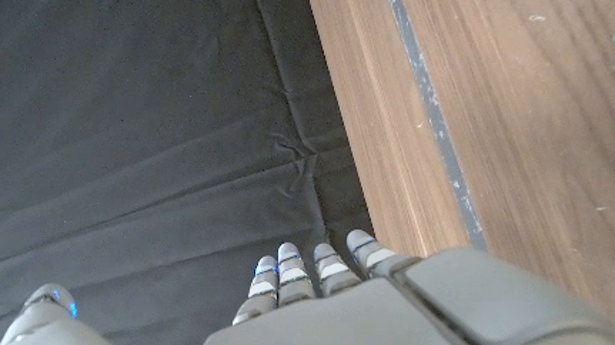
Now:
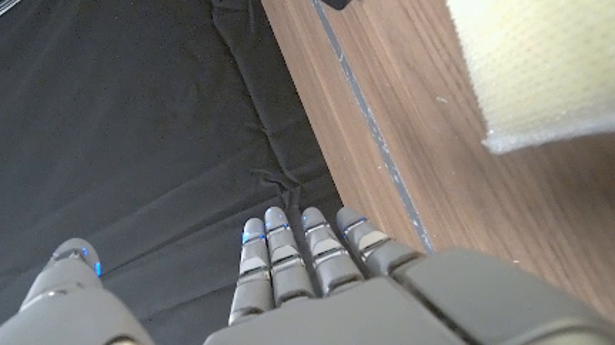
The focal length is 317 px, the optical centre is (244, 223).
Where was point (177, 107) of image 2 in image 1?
[195, 58]
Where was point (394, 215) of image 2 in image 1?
[428, 181]
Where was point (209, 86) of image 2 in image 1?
[231, 39]
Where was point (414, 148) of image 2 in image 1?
[477, 92]
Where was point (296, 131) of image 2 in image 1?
[318, 98]
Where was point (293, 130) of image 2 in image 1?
[315, 96]
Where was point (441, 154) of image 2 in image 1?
[517, 91]
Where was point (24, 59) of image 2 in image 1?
out of view
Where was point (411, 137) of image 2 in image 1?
[475, 78]
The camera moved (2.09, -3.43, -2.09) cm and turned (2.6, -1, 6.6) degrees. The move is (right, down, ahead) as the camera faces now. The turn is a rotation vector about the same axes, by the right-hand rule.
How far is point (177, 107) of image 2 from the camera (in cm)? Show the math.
Match in image 1: (195, 58)
Lens distortion: small, but non-square pixels can throw off triangulation
Depth ≈ 64.4 cm
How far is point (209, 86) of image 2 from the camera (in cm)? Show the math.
Match in image 1: (231, 39)
Lens distortion: small, but non-square pixels can throw off triangulation
Depth ≈ 63.4 cm
